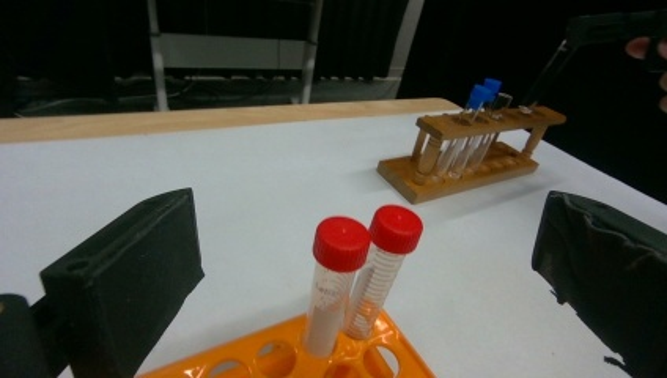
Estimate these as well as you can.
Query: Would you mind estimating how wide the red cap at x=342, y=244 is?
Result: 1.9 centimetres
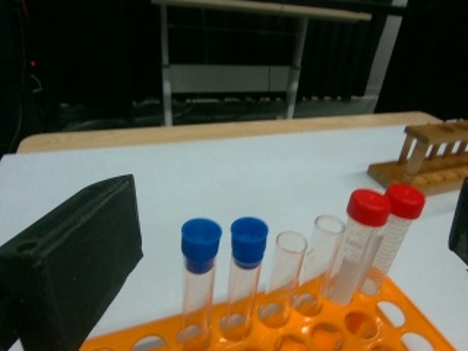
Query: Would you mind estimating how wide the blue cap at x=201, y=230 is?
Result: 1.5 centimetres
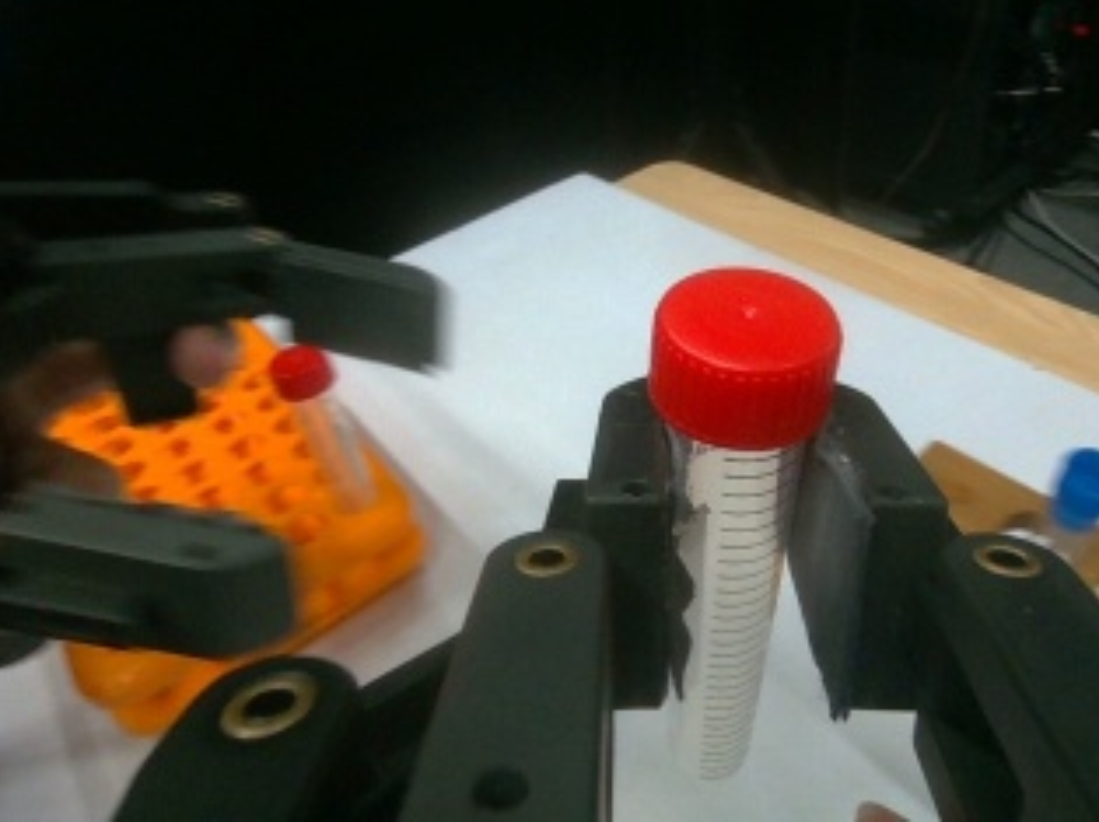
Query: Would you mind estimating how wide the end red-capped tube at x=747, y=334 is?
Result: 1.7 centimetres
